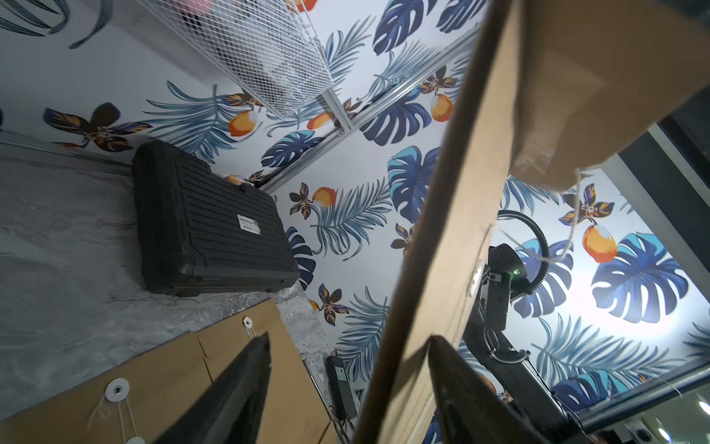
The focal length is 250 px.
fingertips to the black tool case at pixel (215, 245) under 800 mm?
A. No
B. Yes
B. Yes
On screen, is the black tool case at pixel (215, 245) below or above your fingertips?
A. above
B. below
A. above
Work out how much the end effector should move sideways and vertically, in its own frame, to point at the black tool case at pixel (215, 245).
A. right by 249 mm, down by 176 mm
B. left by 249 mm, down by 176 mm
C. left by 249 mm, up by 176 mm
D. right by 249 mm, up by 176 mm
B. left by 249 mm, down by 176 mm
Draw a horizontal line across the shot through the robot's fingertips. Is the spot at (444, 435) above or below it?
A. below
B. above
A. below
